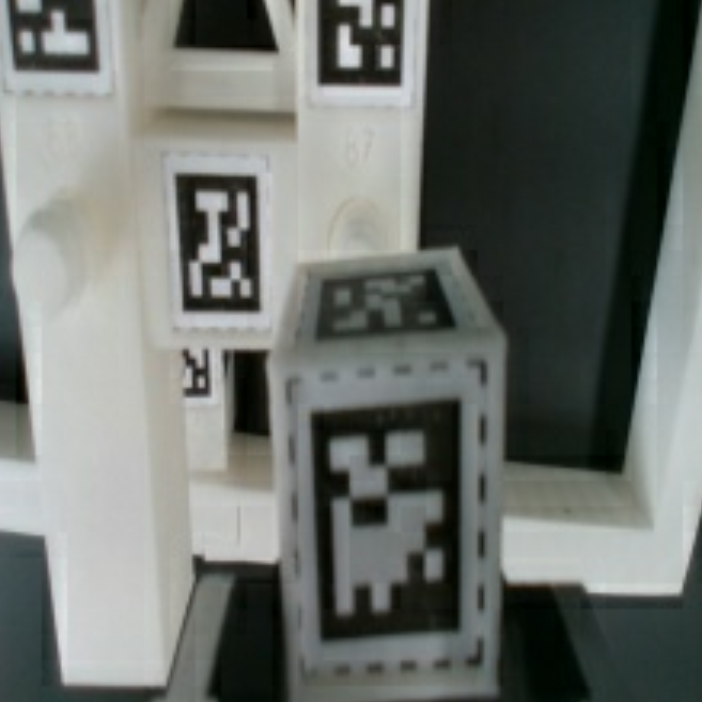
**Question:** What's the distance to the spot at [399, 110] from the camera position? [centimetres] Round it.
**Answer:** 12 centimetres.

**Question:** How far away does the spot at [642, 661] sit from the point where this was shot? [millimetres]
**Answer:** 280 millimetres.

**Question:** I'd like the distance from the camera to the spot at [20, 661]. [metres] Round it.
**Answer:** 0.28 metres.

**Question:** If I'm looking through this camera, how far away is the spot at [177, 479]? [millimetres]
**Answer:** 159 millimetres.

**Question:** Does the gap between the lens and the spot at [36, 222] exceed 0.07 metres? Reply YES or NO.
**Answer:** YES.

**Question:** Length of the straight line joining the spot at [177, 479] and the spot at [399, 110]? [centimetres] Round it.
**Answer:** 9 centimetres.

